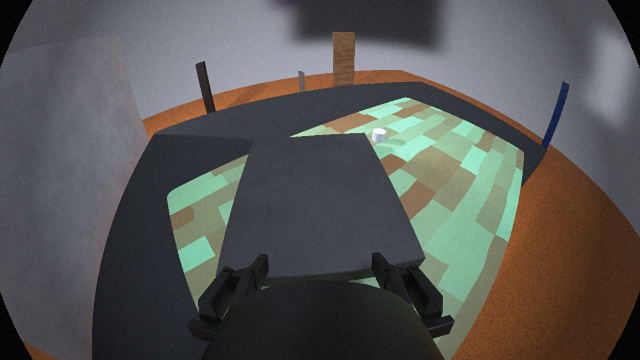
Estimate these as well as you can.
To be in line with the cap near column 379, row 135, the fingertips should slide 4 inches to the right.
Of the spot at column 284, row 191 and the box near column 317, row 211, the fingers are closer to the box near column 317, row 211.
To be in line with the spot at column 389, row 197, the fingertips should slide 3 inches to the right.
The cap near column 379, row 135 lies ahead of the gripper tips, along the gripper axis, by 8 inches.
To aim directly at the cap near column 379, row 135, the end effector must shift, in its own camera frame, up.
